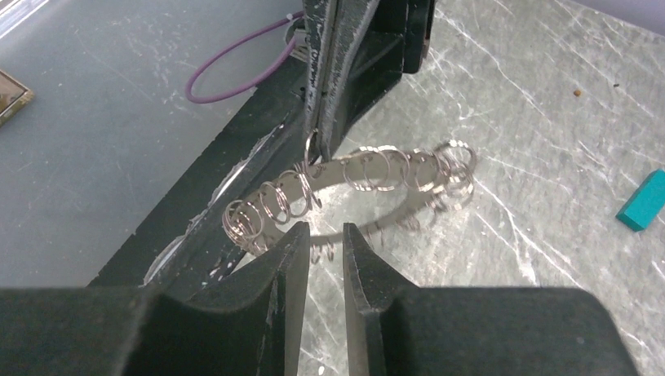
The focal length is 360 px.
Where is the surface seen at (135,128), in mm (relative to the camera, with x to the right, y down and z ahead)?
(-251, -76, 450)

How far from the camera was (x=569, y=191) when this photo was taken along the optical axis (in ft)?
1.302

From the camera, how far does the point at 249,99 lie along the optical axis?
457mm

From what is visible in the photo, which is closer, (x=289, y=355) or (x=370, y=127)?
(x=289, y=355)

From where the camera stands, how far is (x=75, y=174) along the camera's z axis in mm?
431

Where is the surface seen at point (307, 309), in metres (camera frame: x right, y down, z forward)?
(-0.026, 0.125, 0.364)

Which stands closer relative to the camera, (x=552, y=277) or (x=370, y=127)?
(x=552, y=277)

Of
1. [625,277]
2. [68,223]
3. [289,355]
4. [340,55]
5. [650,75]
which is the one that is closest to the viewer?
[289,355]

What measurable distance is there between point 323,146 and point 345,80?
30mm

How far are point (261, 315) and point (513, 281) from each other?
370mm

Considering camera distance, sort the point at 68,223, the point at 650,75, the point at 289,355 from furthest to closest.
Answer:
1. the point at 650,75
2. the point at 68,223
3. the point at 289,355

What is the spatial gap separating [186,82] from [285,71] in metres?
0.133

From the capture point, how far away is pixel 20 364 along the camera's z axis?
0.030m

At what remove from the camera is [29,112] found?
0.469 meters

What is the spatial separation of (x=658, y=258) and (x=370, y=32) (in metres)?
0.404

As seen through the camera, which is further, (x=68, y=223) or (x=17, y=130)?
(x=17, y=130)

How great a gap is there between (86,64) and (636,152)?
0.722m

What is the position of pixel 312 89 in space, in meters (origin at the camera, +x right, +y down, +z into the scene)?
(-0.009, -0.043, 0.153)

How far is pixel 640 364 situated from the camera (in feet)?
1.085

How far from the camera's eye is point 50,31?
52.2cm

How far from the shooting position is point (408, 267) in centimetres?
37.5

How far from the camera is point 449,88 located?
0.455 meters

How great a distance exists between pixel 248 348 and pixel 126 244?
0.405 meters
